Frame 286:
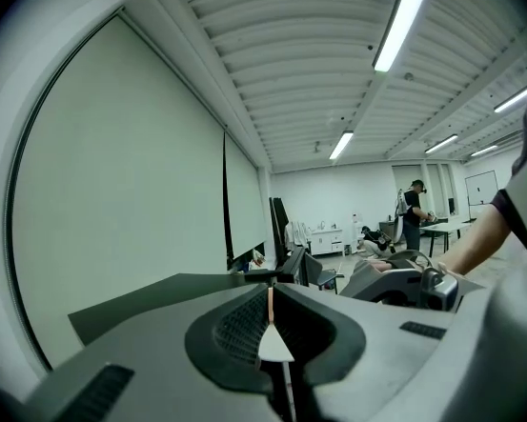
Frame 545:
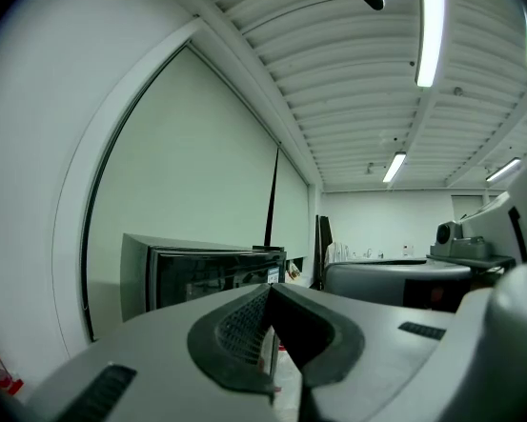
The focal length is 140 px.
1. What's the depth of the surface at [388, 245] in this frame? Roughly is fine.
Roughly 3.1 m
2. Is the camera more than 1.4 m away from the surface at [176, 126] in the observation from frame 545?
No
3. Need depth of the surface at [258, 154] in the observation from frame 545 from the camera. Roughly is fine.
Roughly 1.7 m
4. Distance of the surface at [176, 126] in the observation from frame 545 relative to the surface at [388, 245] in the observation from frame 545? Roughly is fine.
Roughly 4.8 m
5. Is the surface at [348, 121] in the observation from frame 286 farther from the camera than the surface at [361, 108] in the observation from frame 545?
Yes
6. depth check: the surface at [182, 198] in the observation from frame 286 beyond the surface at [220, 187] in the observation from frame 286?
No
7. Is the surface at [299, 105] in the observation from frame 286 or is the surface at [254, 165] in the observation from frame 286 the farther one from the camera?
The surface at [254, 165] in the observation from frame 286
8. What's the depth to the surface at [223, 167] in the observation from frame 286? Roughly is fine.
Roughly 1.9 m
